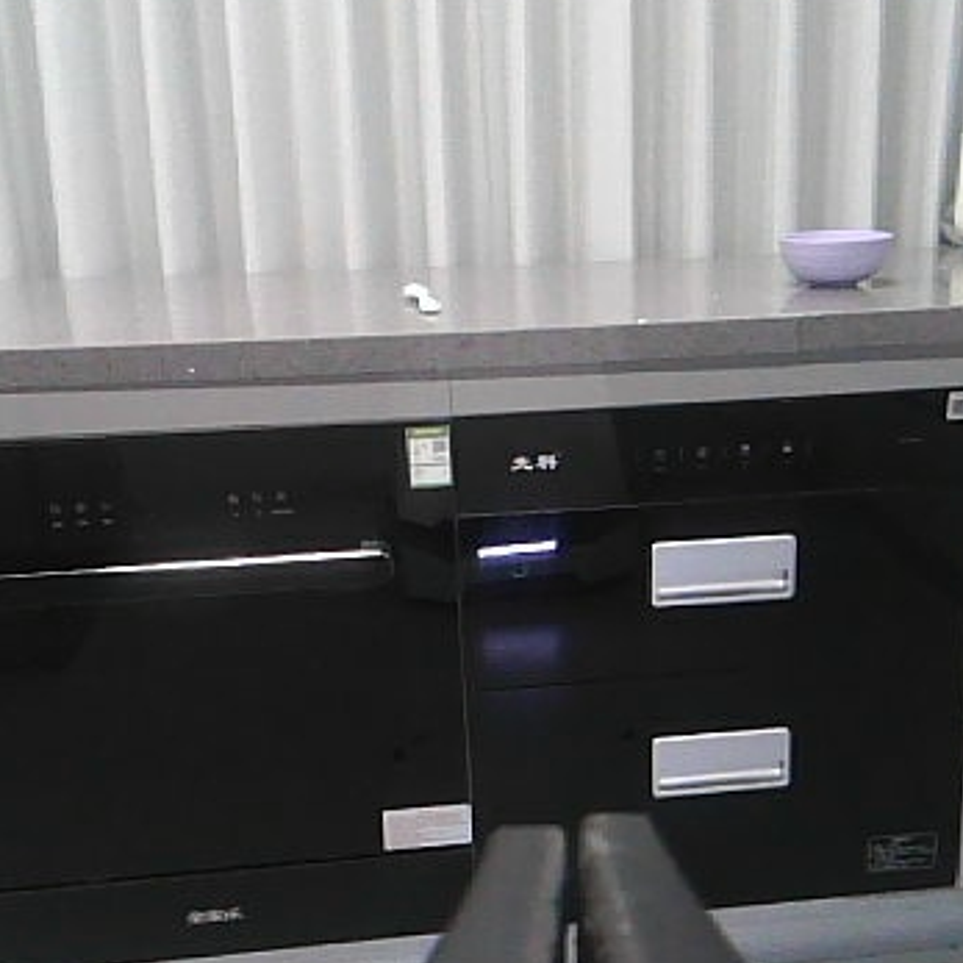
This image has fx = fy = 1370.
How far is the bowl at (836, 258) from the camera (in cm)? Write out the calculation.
Physical size ≈ 11.2 cm
Endpoints: (783, 258), (883, 258)
Size in the image = 883 − 783 = 100 px
Distance from the camera = focal length × physical size ÷ size in the image = 1370 × 11.2 ÷ 100 = 153.4 cm
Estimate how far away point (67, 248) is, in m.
1.918
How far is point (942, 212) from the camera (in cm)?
204.7
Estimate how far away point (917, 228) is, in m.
2.068
